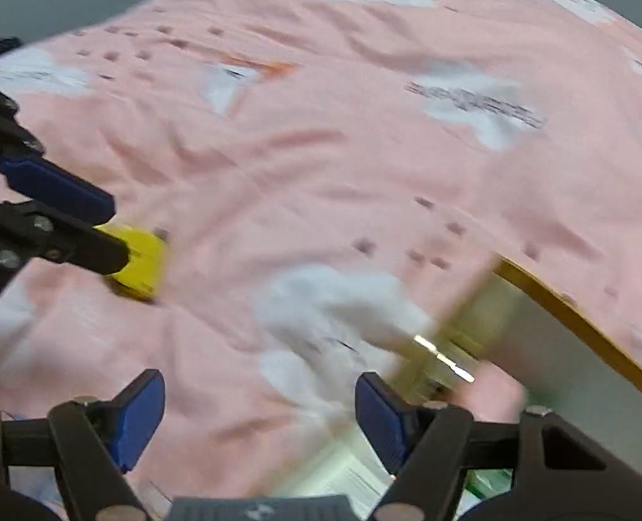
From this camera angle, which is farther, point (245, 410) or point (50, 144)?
point (50, 144)

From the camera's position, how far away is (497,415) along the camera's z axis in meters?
0.286

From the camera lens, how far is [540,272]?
41.9cm

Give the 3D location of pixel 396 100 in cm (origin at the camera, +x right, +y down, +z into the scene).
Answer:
(9.2, -18.9, 54.1)

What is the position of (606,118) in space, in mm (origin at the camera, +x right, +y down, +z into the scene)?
(344, -166, 474)

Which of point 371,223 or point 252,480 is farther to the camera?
point 371,223

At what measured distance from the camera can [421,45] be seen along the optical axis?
56.4cm

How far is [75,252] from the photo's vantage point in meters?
0.172

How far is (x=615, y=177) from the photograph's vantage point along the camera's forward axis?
0.447 metres

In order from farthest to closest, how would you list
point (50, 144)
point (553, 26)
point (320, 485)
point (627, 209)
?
point (553, 26), point (627, 209), point (50, 144), point (320, 485)

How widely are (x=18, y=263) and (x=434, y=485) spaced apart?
0.138m

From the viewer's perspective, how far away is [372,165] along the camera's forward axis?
43.3 cm

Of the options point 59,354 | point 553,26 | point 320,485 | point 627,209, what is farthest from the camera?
point 553,26

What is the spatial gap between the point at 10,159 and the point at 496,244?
397mm

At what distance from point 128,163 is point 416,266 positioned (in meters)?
0.274

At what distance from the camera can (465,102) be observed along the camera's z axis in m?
0.529

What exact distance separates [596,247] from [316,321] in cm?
29.6

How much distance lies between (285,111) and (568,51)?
0.396 m

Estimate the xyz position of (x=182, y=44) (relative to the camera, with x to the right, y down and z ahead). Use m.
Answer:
(-0.160, -0.262, 0.515)

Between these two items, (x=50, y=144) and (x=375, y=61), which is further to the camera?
(x=375, y=61)

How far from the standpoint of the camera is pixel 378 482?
28.4 centimetres

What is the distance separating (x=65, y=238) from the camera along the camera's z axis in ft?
0.543

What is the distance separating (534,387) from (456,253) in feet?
0.466
